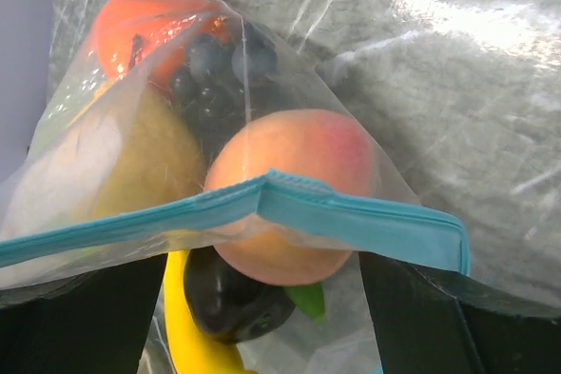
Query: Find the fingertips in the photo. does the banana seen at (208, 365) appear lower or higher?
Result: lower
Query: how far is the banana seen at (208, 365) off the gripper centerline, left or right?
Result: 2.7cm to the left
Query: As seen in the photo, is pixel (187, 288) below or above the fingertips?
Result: below
